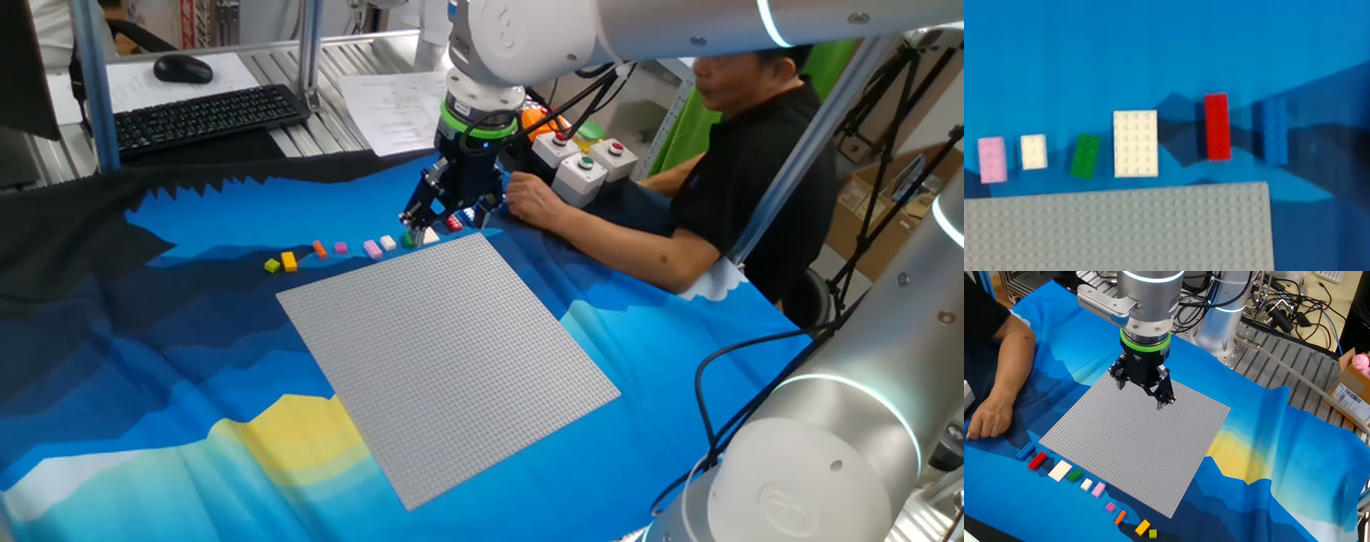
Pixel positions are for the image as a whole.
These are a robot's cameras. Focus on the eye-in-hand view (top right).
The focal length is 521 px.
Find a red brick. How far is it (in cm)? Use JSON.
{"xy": [1216, 125], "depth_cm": 38.0}
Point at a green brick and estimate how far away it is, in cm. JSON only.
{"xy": [1084, 156], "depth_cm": 38.2}
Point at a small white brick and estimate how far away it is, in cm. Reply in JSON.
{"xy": [1034, 151], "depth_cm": 38.4}
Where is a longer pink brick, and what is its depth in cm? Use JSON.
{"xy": [993, 160], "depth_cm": 38.5}
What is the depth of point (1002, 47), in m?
0.397
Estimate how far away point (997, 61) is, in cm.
39.6
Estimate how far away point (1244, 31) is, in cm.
39.1
